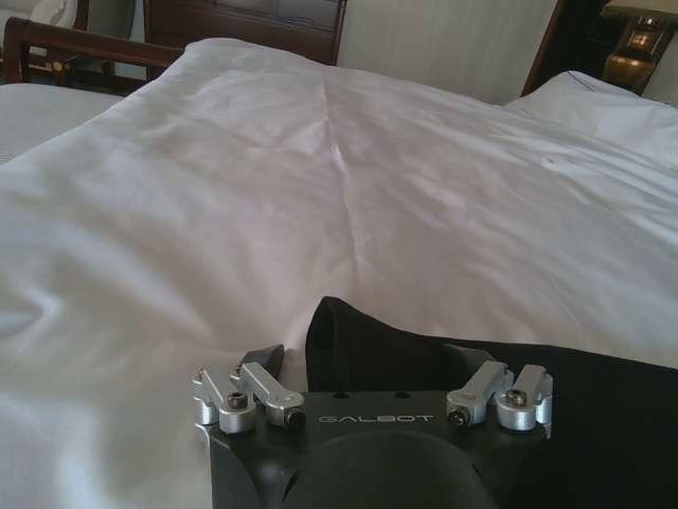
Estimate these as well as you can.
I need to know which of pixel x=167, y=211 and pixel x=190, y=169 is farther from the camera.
pixel x=190, y=169
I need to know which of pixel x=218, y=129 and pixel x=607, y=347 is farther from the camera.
pixel x=218, y=129
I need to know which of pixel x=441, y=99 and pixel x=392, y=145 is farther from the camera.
pixel x=441, y=99
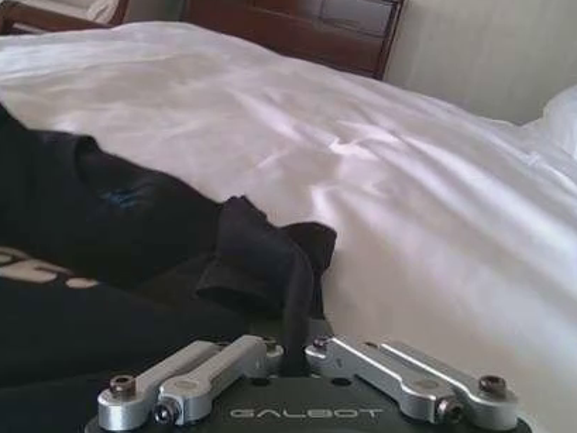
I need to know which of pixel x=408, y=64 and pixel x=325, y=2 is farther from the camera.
pixel x=408, y=64
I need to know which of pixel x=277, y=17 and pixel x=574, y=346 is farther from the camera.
pixel x=277, y=17
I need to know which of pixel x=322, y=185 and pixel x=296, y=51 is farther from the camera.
pixel x=296, y=51
